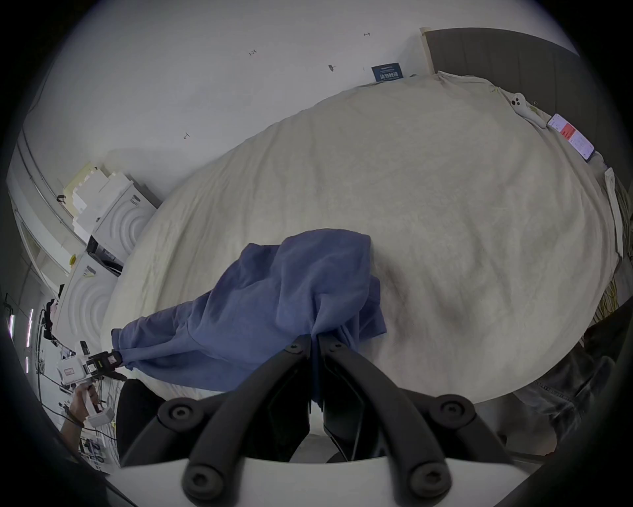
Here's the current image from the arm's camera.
Seen from the camera, pixel x=327, y=287 lies at a depth of 13 centimetres.
Seen from the camera, pixel x=176, y=277 lies at a depth of 33 centimetres.
Seen from the camera, pixel x=314, y=195 lies at a depth of 28 centimetres.
Seen from the camera, pixel x=240, y=227 lies at a depth of 32 centimetres.
